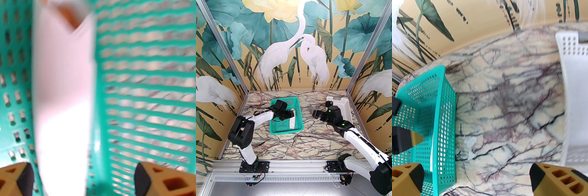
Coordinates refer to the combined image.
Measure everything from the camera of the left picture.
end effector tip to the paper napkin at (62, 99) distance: 4.6 cm.
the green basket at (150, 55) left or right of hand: Right.
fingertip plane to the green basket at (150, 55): 5.9 cm.
